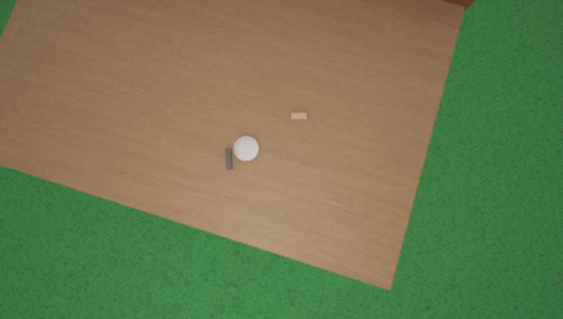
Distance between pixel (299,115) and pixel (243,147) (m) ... 0.235 m
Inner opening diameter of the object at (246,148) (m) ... 0.081 m
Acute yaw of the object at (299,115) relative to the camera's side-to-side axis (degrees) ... 0 deg
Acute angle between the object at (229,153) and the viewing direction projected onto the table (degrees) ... 5 deg
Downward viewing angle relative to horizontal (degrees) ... 84 deg
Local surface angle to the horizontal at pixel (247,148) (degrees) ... 0 deg
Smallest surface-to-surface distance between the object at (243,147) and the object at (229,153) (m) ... 0.012 m
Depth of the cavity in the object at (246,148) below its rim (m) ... 0.014 m
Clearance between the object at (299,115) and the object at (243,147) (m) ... 0.155 m
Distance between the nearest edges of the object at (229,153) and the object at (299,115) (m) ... 0.249 m
